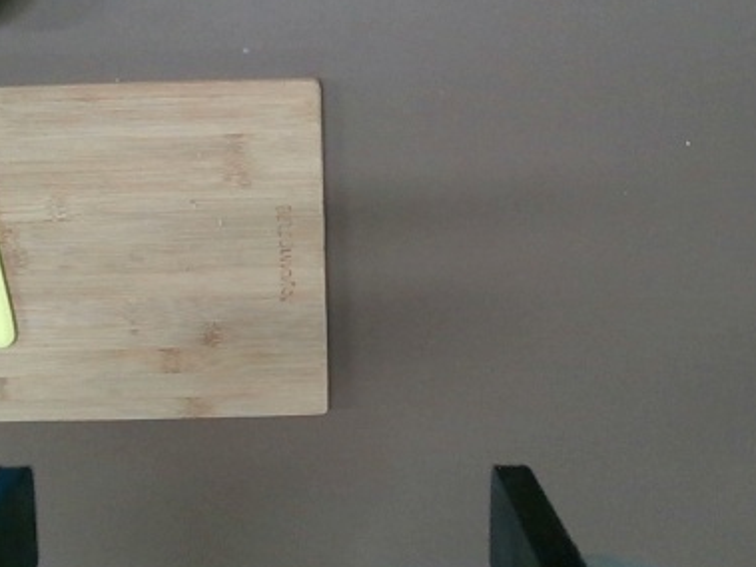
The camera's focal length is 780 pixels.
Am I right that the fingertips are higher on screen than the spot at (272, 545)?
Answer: yes
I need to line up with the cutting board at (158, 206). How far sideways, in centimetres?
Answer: 9.6 centimetres to the left
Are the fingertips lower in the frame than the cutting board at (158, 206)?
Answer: yes
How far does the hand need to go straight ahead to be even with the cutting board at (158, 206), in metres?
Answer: 0.365 metres
